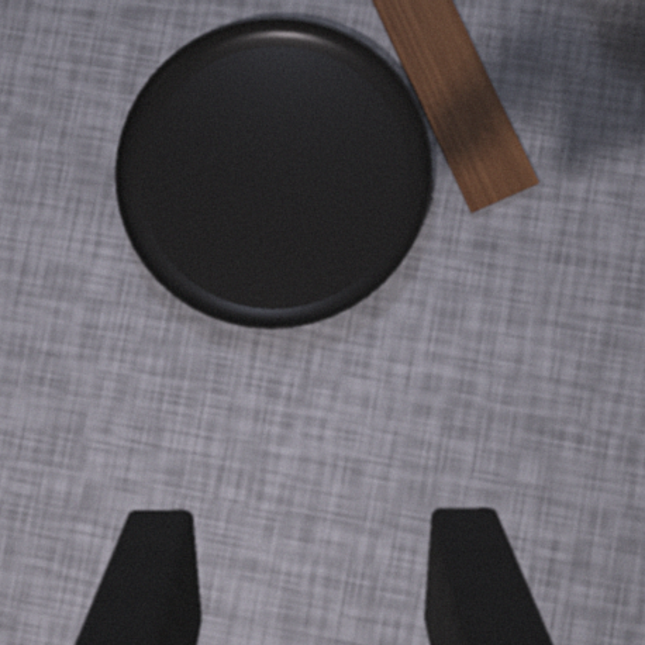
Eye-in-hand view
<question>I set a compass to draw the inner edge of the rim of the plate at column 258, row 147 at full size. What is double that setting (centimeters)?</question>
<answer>Roughly 14.8 centimeters</answer>
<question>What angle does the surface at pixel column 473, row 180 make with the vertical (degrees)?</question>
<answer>Roughly 90 deg</answer>
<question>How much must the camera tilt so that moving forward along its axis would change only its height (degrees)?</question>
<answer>Roughly 5 deg</answer>
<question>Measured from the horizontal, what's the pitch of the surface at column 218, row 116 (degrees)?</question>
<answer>Roughly 0 deg</answer>
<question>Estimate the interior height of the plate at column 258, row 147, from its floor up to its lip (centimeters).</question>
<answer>Roughly 0.9 centimeters</answer>
